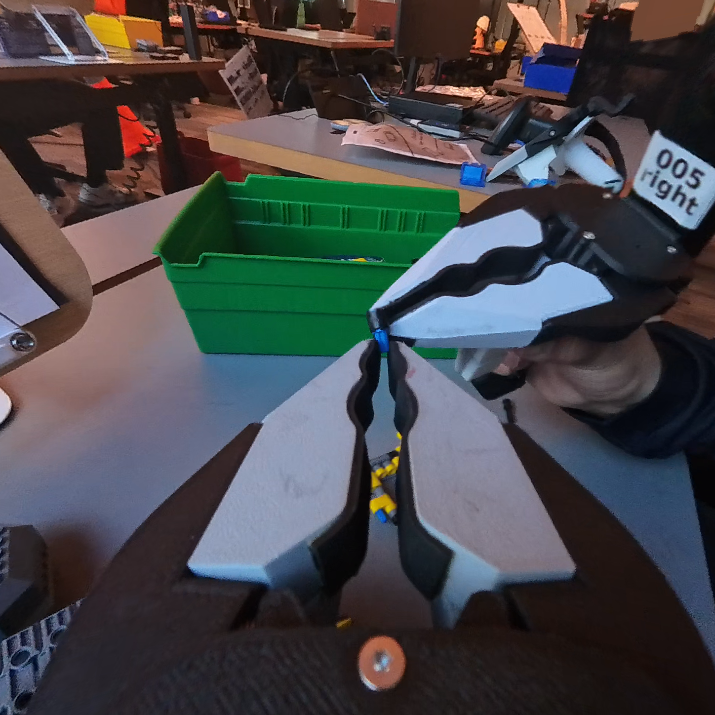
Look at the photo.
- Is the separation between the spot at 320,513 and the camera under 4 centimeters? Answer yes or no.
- no
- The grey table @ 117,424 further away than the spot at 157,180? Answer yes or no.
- no
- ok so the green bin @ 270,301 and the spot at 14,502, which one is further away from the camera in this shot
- the green bin @ 270,301
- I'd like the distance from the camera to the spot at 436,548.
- 6.5 centimeters
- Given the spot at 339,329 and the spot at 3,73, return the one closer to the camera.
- the spot at 339,329
